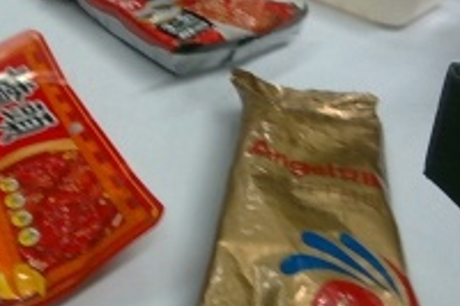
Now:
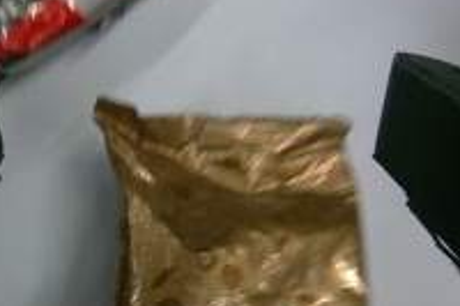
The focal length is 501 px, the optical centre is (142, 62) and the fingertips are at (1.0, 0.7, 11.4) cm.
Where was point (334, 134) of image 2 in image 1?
[367, 102]
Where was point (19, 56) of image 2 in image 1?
[195, 47]
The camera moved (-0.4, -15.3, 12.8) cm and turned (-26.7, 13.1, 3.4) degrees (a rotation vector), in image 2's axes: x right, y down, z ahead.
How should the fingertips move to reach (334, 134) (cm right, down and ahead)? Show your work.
Same point in image 1: (367, 102)
Lens distortion: small
Corrected for the turn = (367, 102) rotated by (26.7, -13.1, -3.4) degrees = (245, -147)
Parallax in y = -147 - 134 = -281 px
Pixels from centre = -147 - 62 = -209 px
Depth = (focal length * move down - pixels from centre * move ahead) / parallax = (501 * (-15.3) - (-209) * 12.8) / (-281) = (-7665.3 - (-2675.2)) / (-281) = -4990.1 / (-281) = 17.8 cm
Right of the camera = (x - centre x) * depth / focal length = (334 - 142) * 17.8 / 501 = 6.8 cm
Down from the camera = (y - centre y) * depth / focal length = (134 - 62) * 17.8 / 501 = 2.6 cm
From the fingertips = (right, down, depth) - fingertips = (6.8, 2.6, 17.8) - (1.0, 0.7, 11.4) = (5.8, 1.9, 6.4) cm
Is that point where the fingertips would close? no
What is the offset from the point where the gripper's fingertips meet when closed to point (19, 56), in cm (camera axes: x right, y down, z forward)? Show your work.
Same point in image 1: (195, 47)
Lens distortion: small
Corrected for the turn = (195, 47) rotated by (26.7, -13.1, -3.4) degrees = (68, -210)
Parallax in y = -210 - 56 = -266 px
Pixels from centre = -210 - 62 = -272 px
Depth = (focal length * move down - pixels from centre * move ahead) / parallax = (501 * (-15.3) - (-272) * 12.8) / (-266) = (-7665.3 - (-3481.6)) / (-266) = -4183.7 / (-266) = 15.7 cm
Right of the camera = (x - centre x) * depth / focal length = (19 - 142) * 15.7 / 501 = -3.9 cm
Down from the camera = (y - centre y) * depth / focal length = (56 - 62) * 15.7 / 501 = -0.2 cm
From the fingertips = (right, down, depth) - fingertips = (-3.9, -0.2, 15.7) - (1.0, 0.7, 11.4) = (-4.9, -0.9, 4.3) cm
Is that point where the fingertips would close? no
